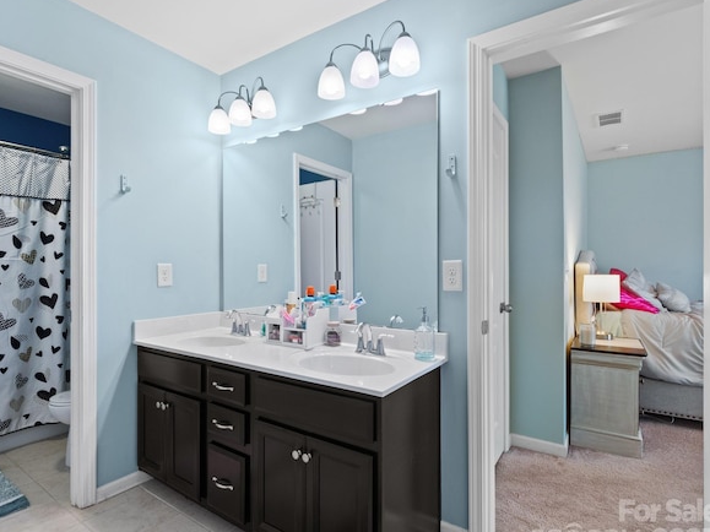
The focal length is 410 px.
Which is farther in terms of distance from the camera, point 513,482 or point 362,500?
point 513,482

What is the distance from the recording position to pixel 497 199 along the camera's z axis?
8.30 ft

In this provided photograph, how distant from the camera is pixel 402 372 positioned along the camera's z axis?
1.53m

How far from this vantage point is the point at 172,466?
2.00 meters

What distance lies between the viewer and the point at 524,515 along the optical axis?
1.94 meters

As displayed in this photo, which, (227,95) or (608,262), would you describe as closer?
(227,95)

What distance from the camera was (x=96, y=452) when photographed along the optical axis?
80.4 inches

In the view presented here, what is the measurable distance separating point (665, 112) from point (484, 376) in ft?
11.0

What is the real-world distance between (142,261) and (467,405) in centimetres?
184

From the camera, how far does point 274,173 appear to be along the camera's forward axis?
241 centimetres

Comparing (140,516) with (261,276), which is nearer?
(140,516)

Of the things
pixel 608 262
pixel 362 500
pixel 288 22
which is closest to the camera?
pixel 362 500

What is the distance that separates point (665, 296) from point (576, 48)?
110 inches

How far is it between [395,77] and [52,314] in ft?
9.20

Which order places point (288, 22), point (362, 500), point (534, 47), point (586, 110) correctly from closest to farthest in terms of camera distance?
point (362, 500) → point (534, 47) → point (288, 22) → point (586, 110)

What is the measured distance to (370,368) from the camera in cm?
174

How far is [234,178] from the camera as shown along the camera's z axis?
8.58 ft

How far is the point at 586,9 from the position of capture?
147 centimetres

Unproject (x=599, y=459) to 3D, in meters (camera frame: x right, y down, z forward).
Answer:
(1.54, 1.22, 2.53)

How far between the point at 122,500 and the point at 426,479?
159 centimetres

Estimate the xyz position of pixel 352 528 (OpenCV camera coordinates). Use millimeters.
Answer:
(-9, 892, 1350)

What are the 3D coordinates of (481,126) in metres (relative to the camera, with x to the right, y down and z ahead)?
(0.53, -0.58, 1.71)

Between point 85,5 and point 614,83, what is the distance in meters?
3.27
